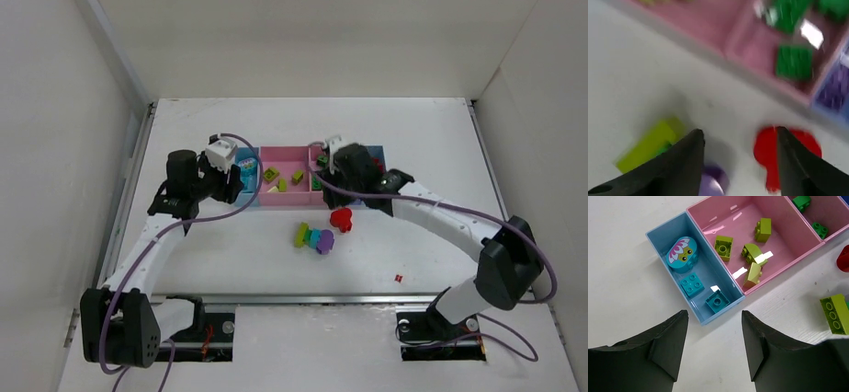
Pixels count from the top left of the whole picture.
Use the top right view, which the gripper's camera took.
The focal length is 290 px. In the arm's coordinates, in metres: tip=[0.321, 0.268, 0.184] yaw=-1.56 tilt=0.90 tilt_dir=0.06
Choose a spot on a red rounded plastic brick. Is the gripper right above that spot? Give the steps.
Red rounded plastic brick: pixel (765, 151)
Going straight down, the gripper lands at: (756, 119)
Gap right in the picture: about 0.010 m
Gap up in the picture: about -0.029 m
Picture right, in the arm's axes = (cos(yaw), sin(yaw)) = (cos(-1.56), sin(-1.56)) = (0.011, -1.000)
Picture up, in the arm's axes = (-sin(yaw), cos(yaw)) = (1.000, 0.011)
Move = gap right * picture right + gap up * picture up = 0.010 * (0.011, -1.000) + (-0.029) * (1.000, 0.011) = (-0.029, -0.010) m
Target = tip + move = (0.321, 0.268) + (-0.029, -0.010) = (0.292, 0.258) m
Distance to move = sqrt((-0.029)^2 + (-0.010)^2) = 0.031 m
Lined up (within 0.02 m)? 0.031 >= 0.02, so no
